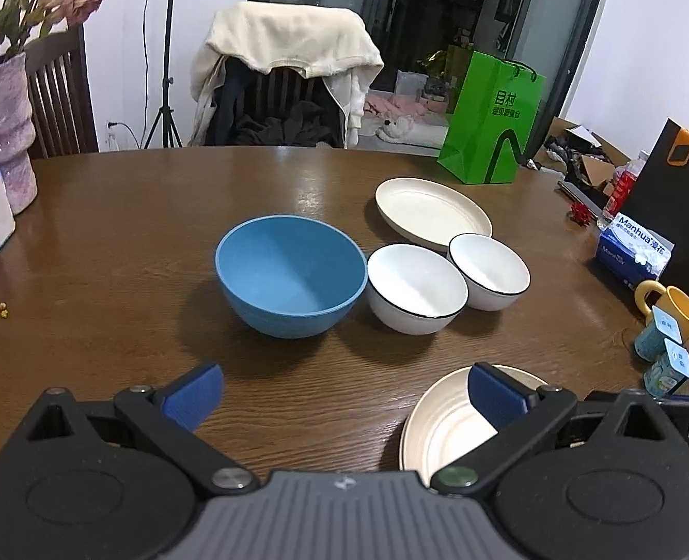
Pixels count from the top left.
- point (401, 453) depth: 30 centimetres
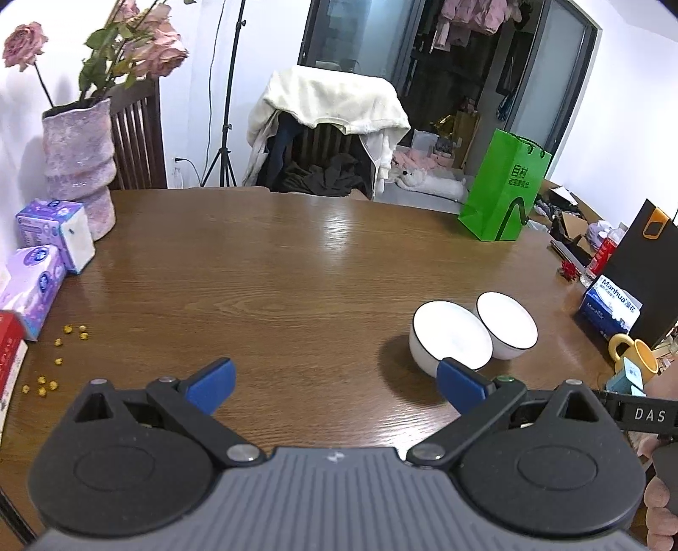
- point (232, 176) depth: 176 centimetres
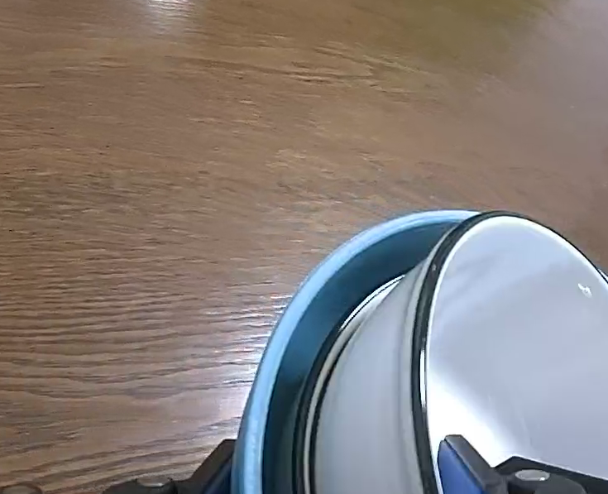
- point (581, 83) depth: 62 centimetres
